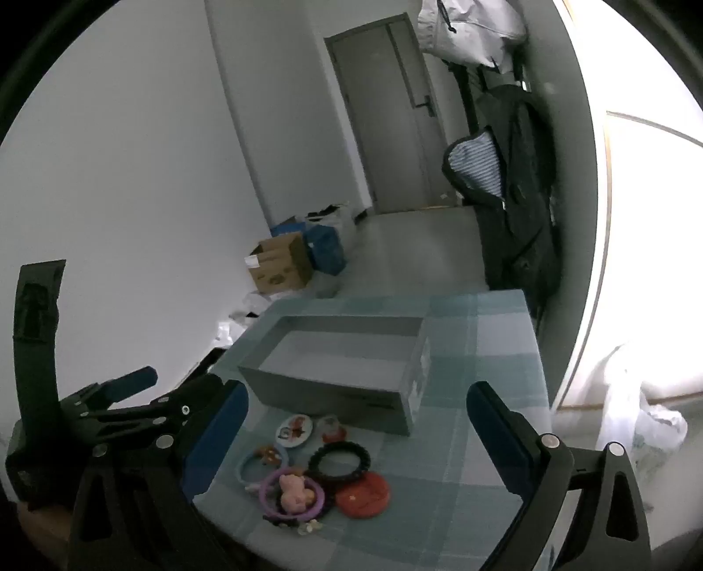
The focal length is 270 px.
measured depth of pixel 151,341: 83.3 cm.
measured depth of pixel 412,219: 217.3 cm.
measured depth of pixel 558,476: 4.6 cm.
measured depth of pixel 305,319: 32.2 cm.
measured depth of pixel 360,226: 236.1 cm.
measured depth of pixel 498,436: 7.5 cm.
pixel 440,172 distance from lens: 216.3 cm.
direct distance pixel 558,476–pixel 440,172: 255.0 cm.
